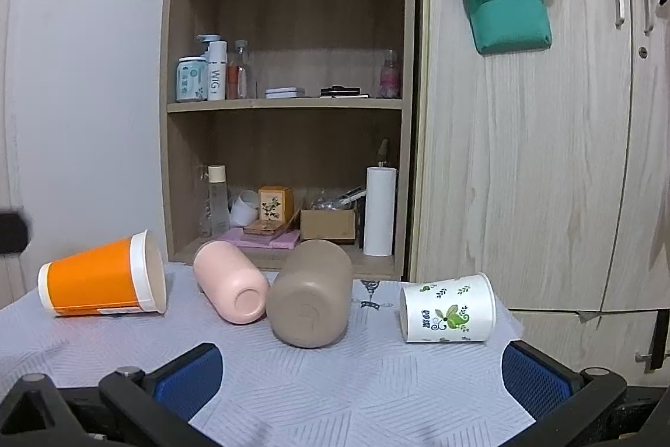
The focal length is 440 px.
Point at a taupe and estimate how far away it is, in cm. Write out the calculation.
Location: (311, 294)
Edges: (268, 290), (352, 298)
Size in the image = sqrt((352 - 268)^2 + (298 - 290)^2) = 84 px
Physical size: about 7.6 cm
Distance = focal length * physical size / size in the image = 440 * 7.6 / 84 = 39.8 cm
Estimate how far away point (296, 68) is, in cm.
99.8
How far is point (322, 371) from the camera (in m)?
0.362
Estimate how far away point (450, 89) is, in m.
0.679
